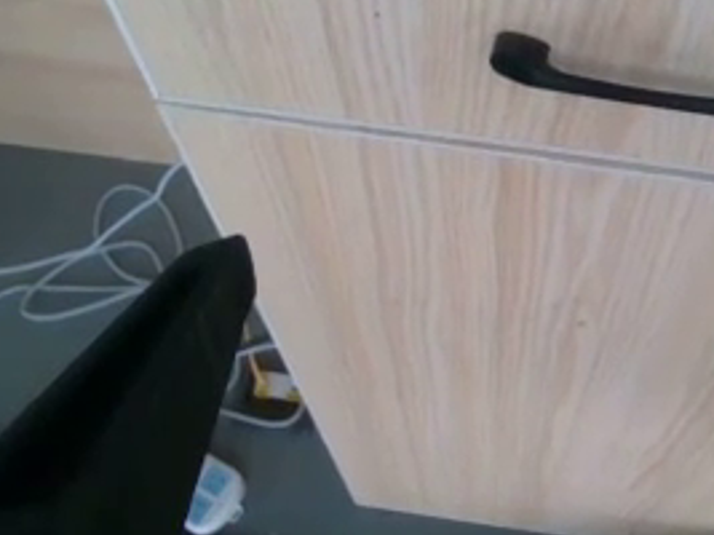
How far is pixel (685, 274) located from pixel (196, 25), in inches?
Best guess: 10.4 in.
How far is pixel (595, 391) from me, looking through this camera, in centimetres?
It's about 60.7 cm away.
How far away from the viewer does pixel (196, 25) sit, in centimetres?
37.8 cm or so.
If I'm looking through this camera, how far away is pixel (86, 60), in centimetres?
Around 115.4 cm.
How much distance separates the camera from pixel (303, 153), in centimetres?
Depth: 43.6 cm.
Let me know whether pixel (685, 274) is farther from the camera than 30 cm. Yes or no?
yes
